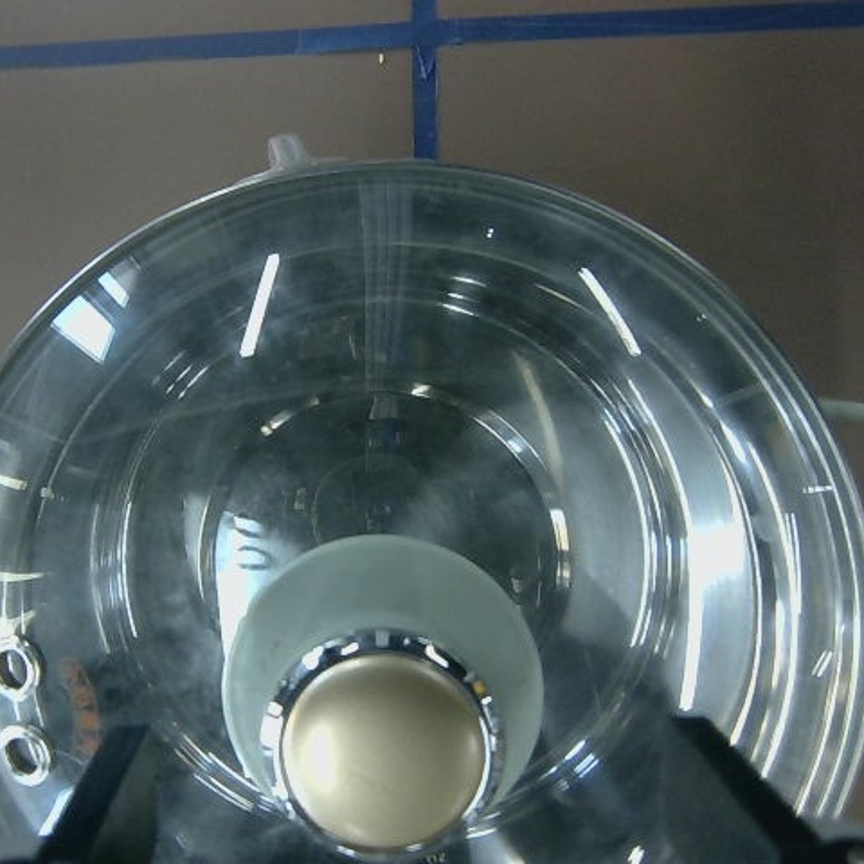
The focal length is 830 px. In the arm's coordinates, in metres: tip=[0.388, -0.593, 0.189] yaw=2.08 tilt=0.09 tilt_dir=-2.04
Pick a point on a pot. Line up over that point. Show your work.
Pot: pixel (393, 481)
Going straight down, the gripper lands at: (402, 739)
Offset right in the image ≈ 0.000 m
Offset up in the image ≈ 0.039 m
Image right, in the arm's axes = (cos(yaw), sin(yaw)) = (cos(2.08), sin(2.08)) = (-0.487, 0.873)
Image up, in the arm's axes = (-sin(yaw), cos(yaw)) = (-0.873, -0.487)
Move = offset right × image right + offset up × image up = 0.000 × (-0.487, 0.873) + 0.039 × (-0.873, -0.487) = (-0.034, -0.019) m
New position = tip + move = (0.388, -0.593) + (-0.034, -0.019) = (0.354, -0.612) m
Distance to move = √((-0.034)² + (-0.019)²) = 0.039 m
Lined up already (within 0.02 m)? 0.039 ≥ 0.02, so no
